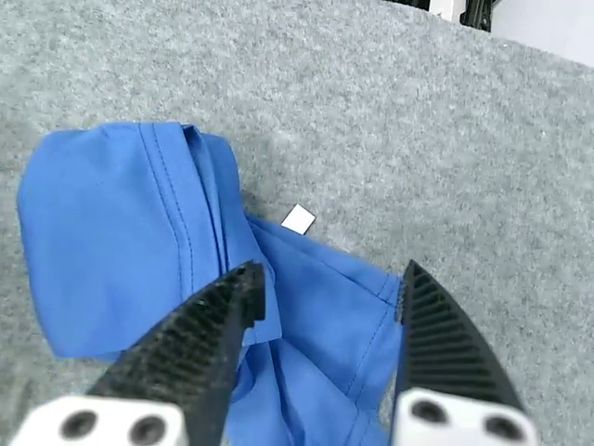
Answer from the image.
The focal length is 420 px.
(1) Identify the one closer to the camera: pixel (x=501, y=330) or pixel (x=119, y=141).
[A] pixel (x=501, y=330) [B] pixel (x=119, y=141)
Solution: B
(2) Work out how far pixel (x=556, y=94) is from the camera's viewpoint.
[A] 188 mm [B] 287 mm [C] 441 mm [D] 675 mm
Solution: B
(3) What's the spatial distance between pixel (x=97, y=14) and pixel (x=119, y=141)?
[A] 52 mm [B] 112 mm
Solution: B
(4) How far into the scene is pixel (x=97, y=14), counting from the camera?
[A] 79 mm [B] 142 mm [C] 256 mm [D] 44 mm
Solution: C
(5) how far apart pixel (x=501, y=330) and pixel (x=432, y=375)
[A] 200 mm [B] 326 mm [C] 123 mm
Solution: A
